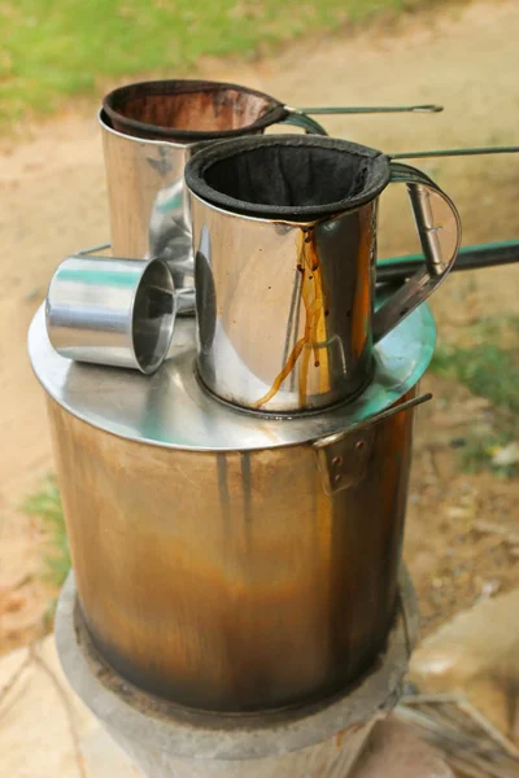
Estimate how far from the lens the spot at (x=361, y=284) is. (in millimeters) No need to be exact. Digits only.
949
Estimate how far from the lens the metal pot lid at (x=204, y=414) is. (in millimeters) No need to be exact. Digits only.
972
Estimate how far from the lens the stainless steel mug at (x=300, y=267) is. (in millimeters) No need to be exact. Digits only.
904
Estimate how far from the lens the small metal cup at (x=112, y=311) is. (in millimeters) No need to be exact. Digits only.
956
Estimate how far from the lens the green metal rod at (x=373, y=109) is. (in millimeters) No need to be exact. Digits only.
1094
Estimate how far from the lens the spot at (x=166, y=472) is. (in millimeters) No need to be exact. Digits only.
956
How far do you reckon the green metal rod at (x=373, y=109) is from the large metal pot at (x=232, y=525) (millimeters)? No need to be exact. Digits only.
365
